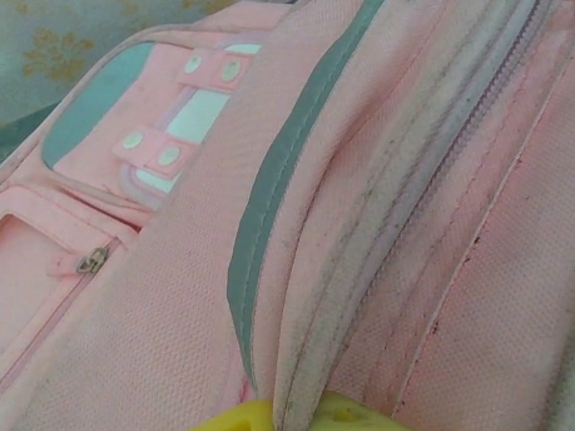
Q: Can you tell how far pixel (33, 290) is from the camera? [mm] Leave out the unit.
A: 251
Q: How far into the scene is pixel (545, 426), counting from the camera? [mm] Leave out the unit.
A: 79
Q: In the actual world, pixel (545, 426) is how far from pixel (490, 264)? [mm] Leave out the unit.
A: 31
